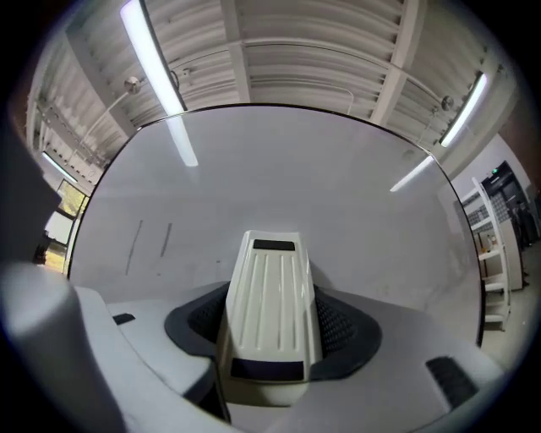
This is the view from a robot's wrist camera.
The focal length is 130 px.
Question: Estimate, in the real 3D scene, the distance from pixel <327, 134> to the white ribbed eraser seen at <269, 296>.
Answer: ~11.2in

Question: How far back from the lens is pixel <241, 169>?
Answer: ~6.6in

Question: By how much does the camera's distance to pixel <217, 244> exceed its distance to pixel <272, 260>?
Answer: ~1.2in

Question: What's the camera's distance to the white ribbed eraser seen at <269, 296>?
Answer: ~2.9in

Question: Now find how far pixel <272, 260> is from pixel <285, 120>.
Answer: ~10.9in

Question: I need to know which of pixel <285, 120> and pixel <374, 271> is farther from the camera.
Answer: pixel <285, 120>

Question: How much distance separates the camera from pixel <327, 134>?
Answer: ~8.6in

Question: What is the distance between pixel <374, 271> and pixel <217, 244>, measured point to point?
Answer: ~6.8in

